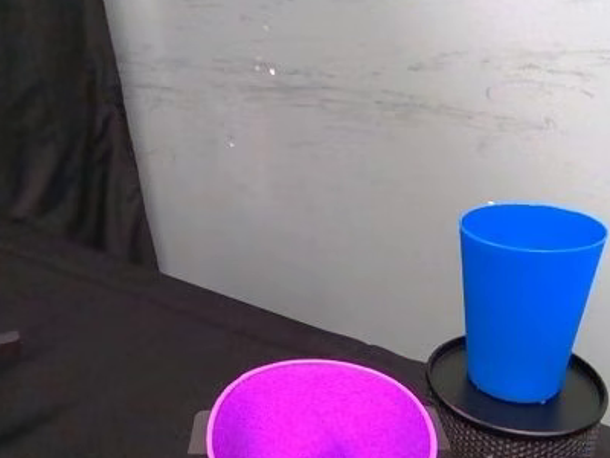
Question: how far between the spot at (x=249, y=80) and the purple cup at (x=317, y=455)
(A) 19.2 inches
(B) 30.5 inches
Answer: B

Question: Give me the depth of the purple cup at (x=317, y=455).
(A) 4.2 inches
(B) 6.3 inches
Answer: B

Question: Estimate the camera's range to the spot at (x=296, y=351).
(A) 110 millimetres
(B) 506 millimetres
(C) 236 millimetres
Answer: B

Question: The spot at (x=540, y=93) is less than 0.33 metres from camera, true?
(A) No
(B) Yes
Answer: A

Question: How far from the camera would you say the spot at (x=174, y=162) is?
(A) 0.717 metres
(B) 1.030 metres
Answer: B

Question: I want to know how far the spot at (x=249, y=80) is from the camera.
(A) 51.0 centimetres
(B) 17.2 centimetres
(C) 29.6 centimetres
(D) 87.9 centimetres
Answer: D

